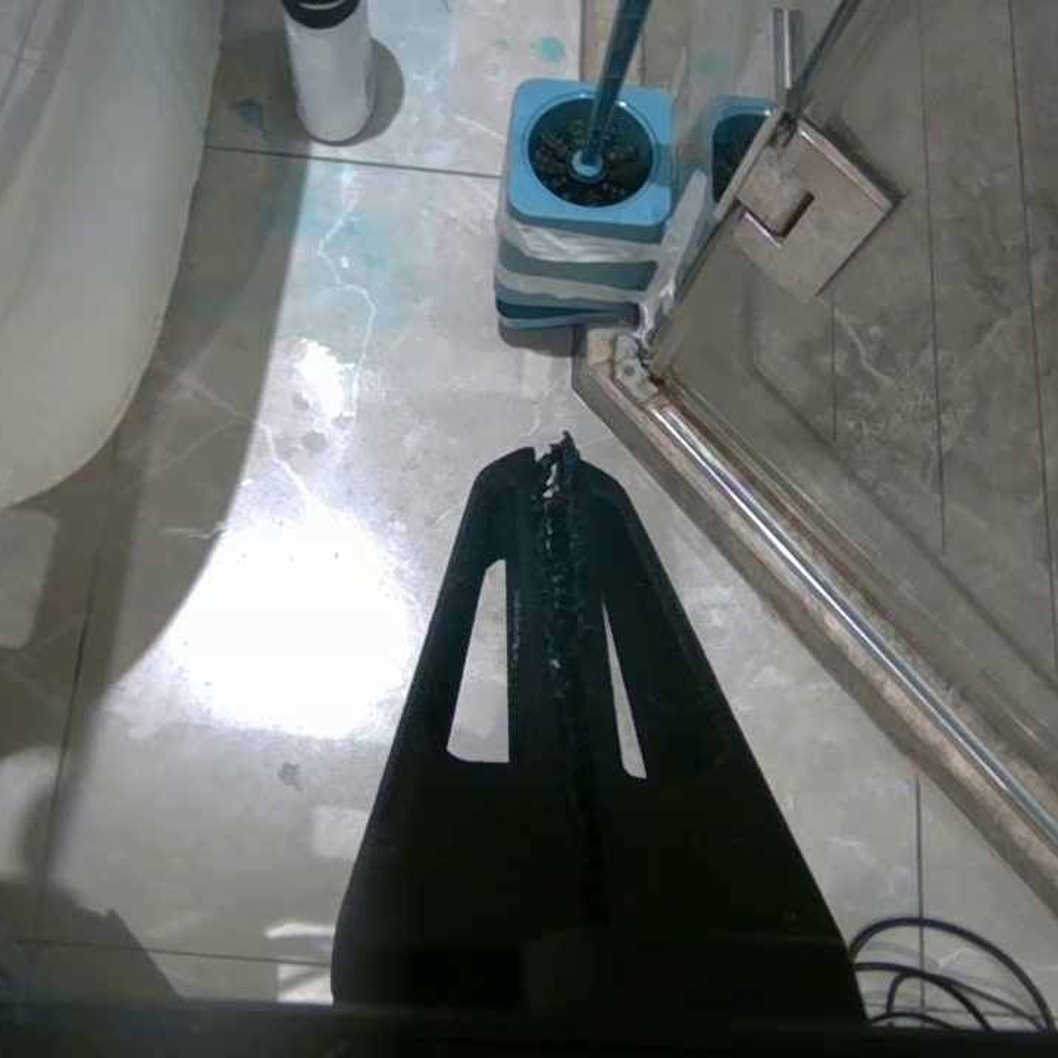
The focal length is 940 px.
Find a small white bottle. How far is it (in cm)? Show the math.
Pixel: (329, 66)
Edges: (292, 74), (374, 63)
Size in pixels = √((374 − 292)² + (74 − 63)²) = 83 px
True size ≈ 6.2 cm
Depth = focal length × true size / size in pixels = 940 × 6.2 / 83 = 70.2 cm
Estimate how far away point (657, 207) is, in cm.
57.4
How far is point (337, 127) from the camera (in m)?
0.752
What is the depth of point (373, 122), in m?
0.781
